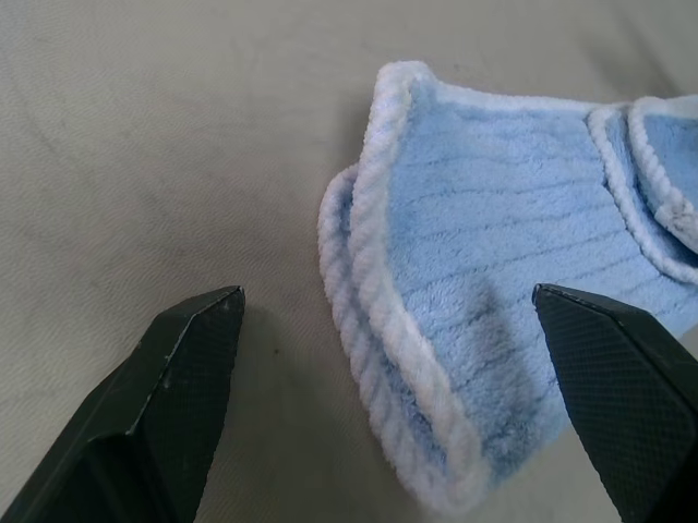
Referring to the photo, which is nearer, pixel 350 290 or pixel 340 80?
pixel 350 290

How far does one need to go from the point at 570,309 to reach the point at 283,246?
0.225 feet

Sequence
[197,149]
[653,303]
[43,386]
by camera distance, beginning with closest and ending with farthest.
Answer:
1. [43,386]
2. [197,149]
3. [653,303]

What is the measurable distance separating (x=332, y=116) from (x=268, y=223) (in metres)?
0.047

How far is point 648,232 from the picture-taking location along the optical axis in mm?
171

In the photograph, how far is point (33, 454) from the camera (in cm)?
7.7

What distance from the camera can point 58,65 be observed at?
0.103 meters

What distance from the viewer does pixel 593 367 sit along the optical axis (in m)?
0.078

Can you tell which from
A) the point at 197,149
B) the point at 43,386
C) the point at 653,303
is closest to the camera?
the point at 43,386

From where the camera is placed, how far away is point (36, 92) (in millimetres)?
99

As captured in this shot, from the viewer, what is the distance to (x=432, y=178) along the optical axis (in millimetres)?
120

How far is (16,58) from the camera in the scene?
100 millimetres

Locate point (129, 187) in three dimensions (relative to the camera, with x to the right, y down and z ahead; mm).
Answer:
(-52, -18, 101)

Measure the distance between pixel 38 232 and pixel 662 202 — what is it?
0.210m

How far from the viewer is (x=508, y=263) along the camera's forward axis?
0.408 feet

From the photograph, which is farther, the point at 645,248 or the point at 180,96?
the point at 645,248

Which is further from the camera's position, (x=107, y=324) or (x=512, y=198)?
(x=512, y=198)

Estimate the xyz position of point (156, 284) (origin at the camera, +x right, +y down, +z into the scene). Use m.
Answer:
(-0.043, 0.005, 0.096)

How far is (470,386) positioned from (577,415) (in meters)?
0.024

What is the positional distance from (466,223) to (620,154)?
0.107 meters

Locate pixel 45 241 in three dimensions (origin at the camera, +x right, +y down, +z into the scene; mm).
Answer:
(-64, -5, 89)

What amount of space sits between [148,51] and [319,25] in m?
0.063

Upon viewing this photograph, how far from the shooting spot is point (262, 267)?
0.108 m
